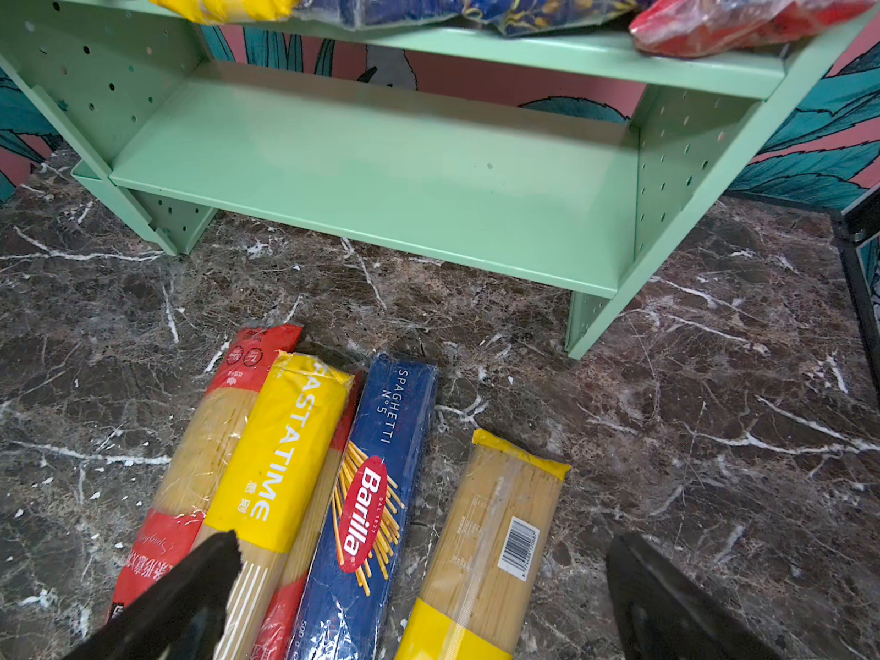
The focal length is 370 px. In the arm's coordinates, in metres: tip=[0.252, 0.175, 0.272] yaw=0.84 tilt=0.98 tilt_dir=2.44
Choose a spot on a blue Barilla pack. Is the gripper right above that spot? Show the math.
Blue Barilla pack: pixel (361, 542)
Going straight down, the gripper lands at: (431, 561)
Offset right in the image: about -0.055 m
Offset up in the image: about 0.014 m
Image right, in the arm's axes = (cos(yaw), sin(yaw)) = (cos(0.84), sin(0.84)) = (0.667, 0.745)
Image up, in the arm's axes = (-sin(yaw), cos(yaw)) = (-0.745, 0.667)
Move = offset right * image right + offset up * image up = -0.055 * (0.667, 0.745) + 0.014 * (-0.745, 0.667) = (-0.047, -0.032) m
Target = tip + move = (0.252, 0.175) + (-0.047, -0.032) = (0.205, 0.143) m
Distance to move = sqrt((-0.047)^2 + (-0.032)^2) = 0.057 m
Lined up (within 0.02 m)? 0.057 >= 0.02, so no
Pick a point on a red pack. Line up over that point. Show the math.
Red pack: pixel (683, 28)
Going straight down, the gripper lands at: (431, 561)
Offset right in the image: about 0.099 m
Offset up in the image: about 0.155 m
Image right, in the arm's axes = (cos(yaw), sin(yaw)) = (cos(0.84), sin(0.84)) = (0.667, 0.745)
Image up, in the arm's axes = (-sin(yaw), cos(yaw)) = (-0.745, 0.667)
Move = offset right * image right + offset up * image up = 0.099 * (0.667, 0.745) + 0.155 * (-0.745, 0.667) = (-0.049, 0.177) m
Target = tip + move = (0.252, 0.175) + (-0.049, 0.177) = (0.203, 0.352) m
Distance to move = sqrt((-0.049)^2 + 0.177^2) = 0.184 m
Lined up before moving (within 0.02 m)? 0.184 >= 0.02, so no
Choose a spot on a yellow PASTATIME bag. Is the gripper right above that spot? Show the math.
Yellow PASTATIME bag: pixel (258, 507)
Going straight down, the gripper lands at: (431, 561)
Offset right in the image: about -0.131 m
Offset up in the image: about 0.035 m
Image right, in the arm's axes = (cos(yaw), sin(yaw)) = (cos(0.84), sin(0.84)) = (0.667, 0.745)
Image up, in the arm's axes = (-sin(yaw), cos(yaw)) = (-0.745, 0.667)
Move = offset right * image right + offset up * image up = -0.131 * (0.667, 0.745) + 0.035 * (-0.745, 0.667) = (-0.113, -0.074) m
Target = tip + move = (0.252, 0.175) + (-0.113, -0.074) = (0.139, 0.101) m
Distance to move = sqrt((-0.113)^2 + (-0.074)^2) = 0.135 m
Lined up (within 0.02 m)? 0.135 >= 0.02, so no
